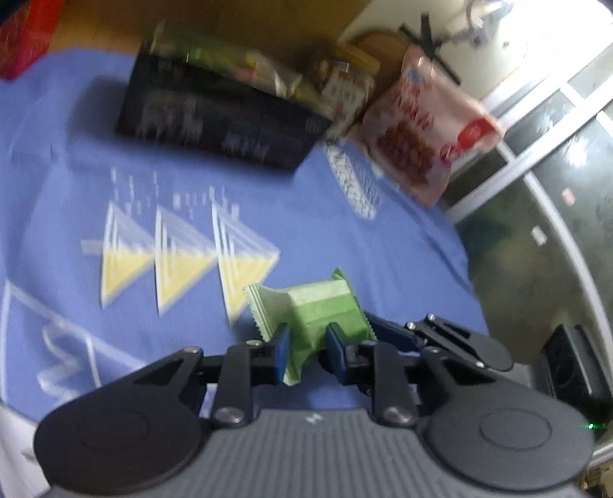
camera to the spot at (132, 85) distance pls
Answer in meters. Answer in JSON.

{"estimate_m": 0.156}

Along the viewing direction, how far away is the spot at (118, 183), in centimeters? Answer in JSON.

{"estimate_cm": 16.7}

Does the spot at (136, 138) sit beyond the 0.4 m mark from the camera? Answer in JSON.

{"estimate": false}

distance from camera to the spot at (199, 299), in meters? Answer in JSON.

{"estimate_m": 0.170}

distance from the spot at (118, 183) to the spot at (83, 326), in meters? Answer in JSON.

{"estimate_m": 0.109}

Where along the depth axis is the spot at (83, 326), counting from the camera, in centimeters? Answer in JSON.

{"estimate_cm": 11.3}

